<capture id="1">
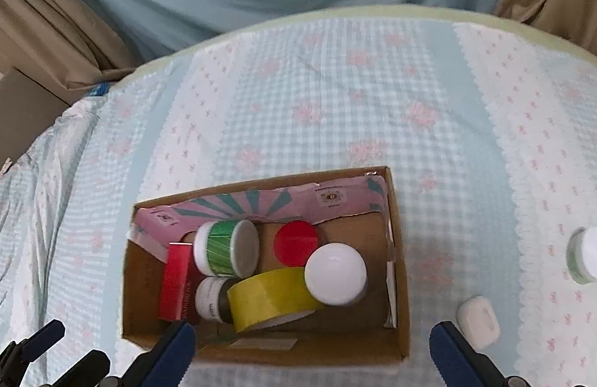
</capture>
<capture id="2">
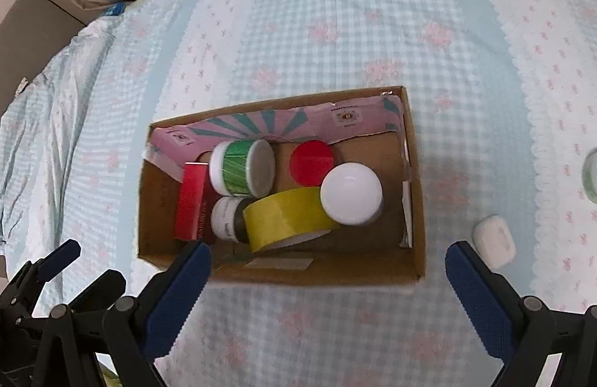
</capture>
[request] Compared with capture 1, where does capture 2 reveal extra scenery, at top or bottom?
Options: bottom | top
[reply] bottom
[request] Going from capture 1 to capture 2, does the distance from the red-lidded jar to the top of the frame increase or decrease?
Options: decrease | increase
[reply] decrease
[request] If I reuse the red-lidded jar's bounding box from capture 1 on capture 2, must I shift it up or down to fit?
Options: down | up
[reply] up
